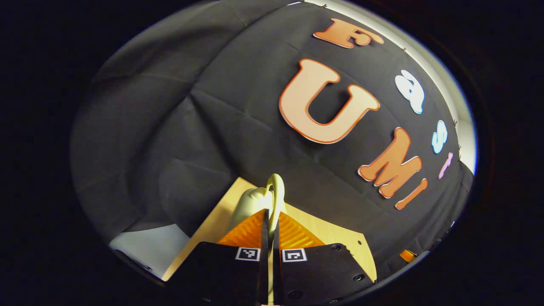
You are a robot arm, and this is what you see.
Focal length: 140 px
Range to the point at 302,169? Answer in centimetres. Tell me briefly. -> The z-distance from the camera to the point at 302,169 is 57.8 cm.
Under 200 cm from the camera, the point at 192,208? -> yes
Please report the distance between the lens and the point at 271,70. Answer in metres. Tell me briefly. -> The distance between the lens and the point at 271,70 is 0.383 m.
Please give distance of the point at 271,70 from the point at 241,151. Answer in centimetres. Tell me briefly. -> The distance separating the point at 271,70 and the point at 241,151 is roughly 39.1 cm.
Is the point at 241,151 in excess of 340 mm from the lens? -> yes
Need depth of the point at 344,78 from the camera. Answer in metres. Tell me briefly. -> Along the camera's viewing axis, the point at 344,78 is 0.353 m out.
